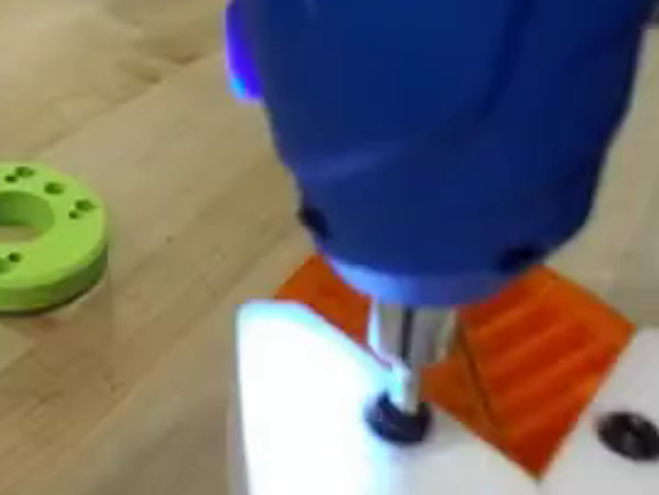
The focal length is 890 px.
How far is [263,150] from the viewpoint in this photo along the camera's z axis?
51.3 cm

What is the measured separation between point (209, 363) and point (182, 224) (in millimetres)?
94

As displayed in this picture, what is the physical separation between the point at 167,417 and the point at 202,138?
8.04 inches

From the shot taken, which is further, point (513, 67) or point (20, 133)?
point (20, 133)

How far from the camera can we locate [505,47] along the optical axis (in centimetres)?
11.0

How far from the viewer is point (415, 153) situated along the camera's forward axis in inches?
4.66

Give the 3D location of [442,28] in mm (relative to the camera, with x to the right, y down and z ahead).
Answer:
(13, -26, 109)

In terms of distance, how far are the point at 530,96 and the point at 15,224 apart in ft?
1.129

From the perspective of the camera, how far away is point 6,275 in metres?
0.361

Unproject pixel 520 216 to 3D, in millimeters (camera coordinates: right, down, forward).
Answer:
(25, -4, 126)

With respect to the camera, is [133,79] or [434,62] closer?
[434,62]

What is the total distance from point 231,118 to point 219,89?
0.033 m

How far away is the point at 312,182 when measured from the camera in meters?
0.129

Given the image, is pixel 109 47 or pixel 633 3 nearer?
pixel 633 3

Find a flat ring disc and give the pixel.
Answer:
[11,234]

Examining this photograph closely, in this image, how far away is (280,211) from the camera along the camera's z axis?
0.471 metres

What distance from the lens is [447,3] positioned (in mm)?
107

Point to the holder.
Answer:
[498,488]

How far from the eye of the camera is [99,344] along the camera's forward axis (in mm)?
371
